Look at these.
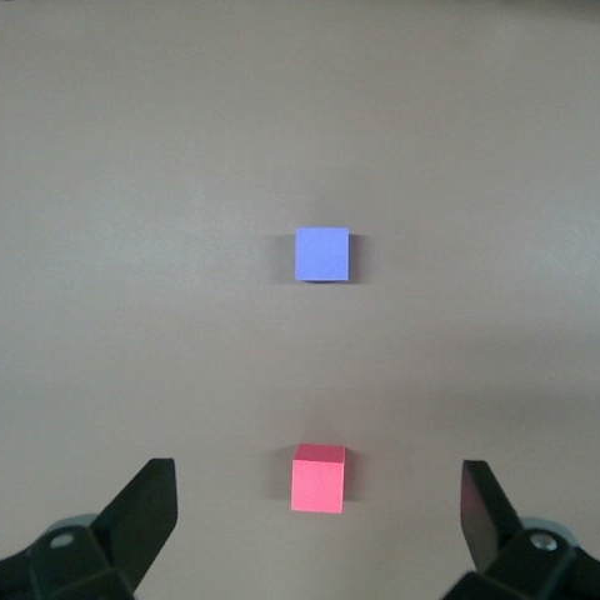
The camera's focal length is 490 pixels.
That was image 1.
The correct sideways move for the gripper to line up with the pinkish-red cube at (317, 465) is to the left.
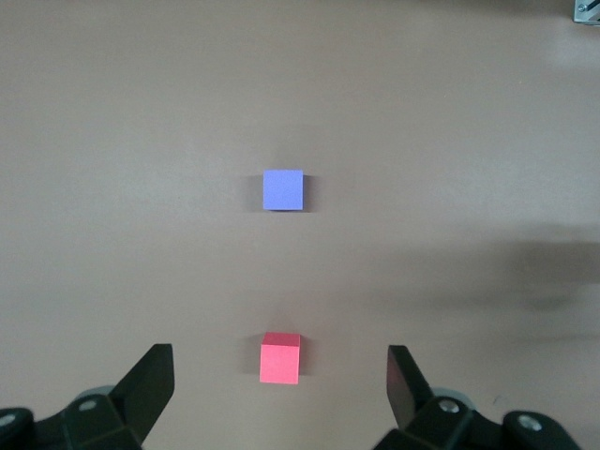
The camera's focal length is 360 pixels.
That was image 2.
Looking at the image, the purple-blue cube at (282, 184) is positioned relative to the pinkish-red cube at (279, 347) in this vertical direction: up.
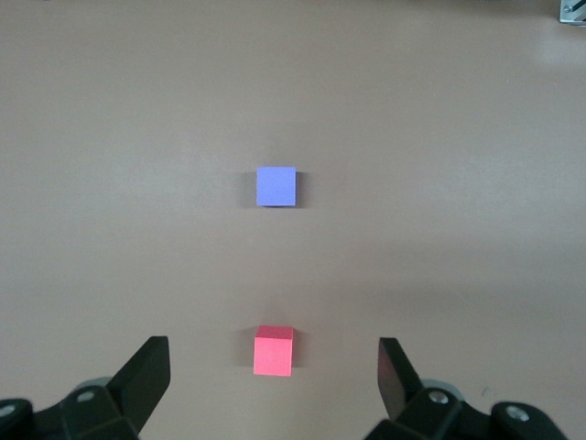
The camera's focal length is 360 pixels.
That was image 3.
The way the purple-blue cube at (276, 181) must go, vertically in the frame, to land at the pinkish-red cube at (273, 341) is down.
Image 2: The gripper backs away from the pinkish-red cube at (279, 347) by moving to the right.
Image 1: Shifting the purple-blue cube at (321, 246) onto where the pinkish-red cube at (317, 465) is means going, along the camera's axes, 0.5 centimetres left, 25.5 centimetres down and 1.3 centimetres forward.
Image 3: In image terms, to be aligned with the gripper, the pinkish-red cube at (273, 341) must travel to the right.
